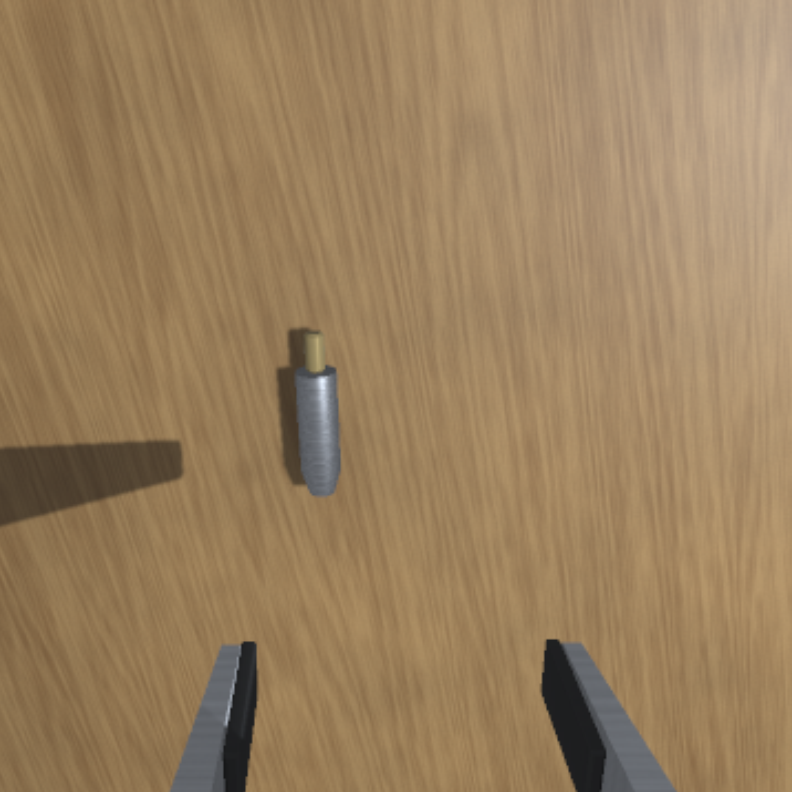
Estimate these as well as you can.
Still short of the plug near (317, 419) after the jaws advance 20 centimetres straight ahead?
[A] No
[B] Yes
A
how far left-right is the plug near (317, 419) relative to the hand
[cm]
left 1.5 centimetres
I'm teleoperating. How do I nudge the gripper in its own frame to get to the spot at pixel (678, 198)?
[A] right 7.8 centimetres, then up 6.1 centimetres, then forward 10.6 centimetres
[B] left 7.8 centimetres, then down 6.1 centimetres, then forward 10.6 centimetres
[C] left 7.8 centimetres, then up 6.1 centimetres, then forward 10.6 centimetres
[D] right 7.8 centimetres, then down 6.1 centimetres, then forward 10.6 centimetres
A
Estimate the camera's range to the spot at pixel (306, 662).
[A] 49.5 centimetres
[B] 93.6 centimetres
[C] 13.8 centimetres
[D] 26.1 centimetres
D
